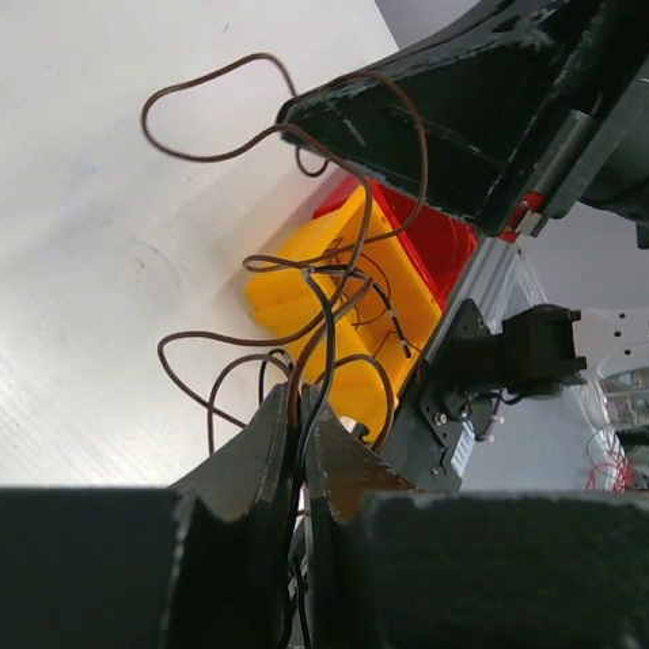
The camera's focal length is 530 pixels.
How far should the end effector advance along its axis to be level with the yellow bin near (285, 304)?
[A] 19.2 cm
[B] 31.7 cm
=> [A]
